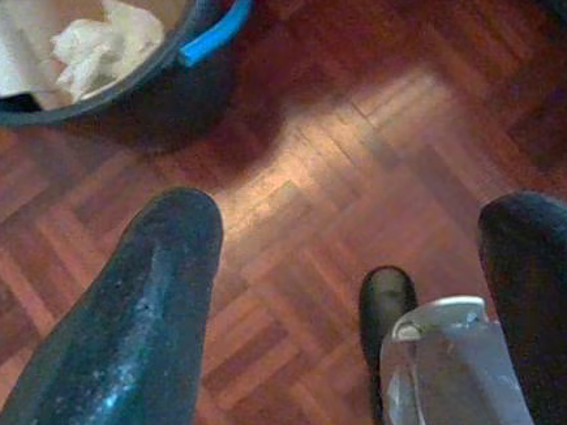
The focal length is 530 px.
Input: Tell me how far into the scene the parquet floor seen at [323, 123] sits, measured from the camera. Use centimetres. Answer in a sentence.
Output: Relative to the camera, the parquet floor seen at [323, 123] sits at a depth of 66.5 centimeters.
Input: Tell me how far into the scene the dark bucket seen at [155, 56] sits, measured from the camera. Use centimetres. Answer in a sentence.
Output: Relative to the camera, the dark bucket seen at [155, 56] sits at a depth of 41.9 centimeters.
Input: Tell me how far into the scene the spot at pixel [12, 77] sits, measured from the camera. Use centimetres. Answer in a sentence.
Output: Relative to the camera, the spot at pixel [12, 77] sits at a depth of 52.5 centimeters.
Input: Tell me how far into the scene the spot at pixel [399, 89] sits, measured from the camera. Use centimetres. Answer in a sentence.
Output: Relative to the camera, the spot at pixel [399, 89] sits at a depth of 66.0 centimeters.
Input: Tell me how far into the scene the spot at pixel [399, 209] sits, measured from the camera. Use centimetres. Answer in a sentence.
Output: Relative to the camera, the spot at pixel [399, 209] sits at a depth of 65.0 centimeters.
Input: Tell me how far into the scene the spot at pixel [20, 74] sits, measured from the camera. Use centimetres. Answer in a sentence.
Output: Relative to the camera, the spot at pixel [20, 74] sits at a depth of 53.3 centimeters.
